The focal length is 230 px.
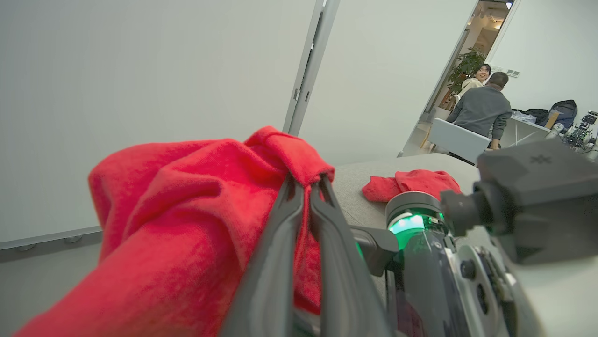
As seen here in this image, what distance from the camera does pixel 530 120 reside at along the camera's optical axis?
3160 mm

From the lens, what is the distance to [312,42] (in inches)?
27.60

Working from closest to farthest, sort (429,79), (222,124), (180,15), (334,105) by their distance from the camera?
(180,15)
(222,124)
(334,105)
(429,79)

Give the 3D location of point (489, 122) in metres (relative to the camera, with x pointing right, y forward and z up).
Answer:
(2.039, 2.393, 0.412)

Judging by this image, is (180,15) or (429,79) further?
(429,79)

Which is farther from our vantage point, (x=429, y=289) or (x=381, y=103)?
(x=381, y=103)

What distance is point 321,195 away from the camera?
3.58 inches

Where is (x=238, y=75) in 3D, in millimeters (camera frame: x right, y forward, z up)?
(-161, 603, 227)

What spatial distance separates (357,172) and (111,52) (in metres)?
0.621

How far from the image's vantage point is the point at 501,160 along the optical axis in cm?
7.7

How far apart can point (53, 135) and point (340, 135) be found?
89.0 centimetres

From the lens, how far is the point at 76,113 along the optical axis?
43.2cm

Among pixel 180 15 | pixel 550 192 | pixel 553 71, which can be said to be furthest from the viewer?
pixel 553 71

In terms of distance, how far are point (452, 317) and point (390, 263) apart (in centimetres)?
4.4

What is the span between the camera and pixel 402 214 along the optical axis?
16.1 centimetres

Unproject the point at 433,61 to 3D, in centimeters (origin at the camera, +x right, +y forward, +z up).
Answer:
(69.8, 117.0, 51.7)

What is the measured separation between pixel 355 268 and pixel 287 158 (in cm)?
4.8

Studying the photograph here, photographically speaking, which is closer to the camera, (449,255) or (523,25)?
(449,255)

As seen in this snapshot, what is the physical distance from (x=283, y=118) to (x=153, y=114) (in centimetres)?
37.8

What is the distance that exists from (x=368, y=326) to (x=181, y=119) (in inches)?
24.35

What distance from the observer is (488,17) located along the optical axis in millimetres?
3633

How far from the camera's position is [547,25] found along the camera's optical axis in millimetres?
2878

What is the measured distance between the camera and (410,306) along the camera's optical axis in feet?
0.356
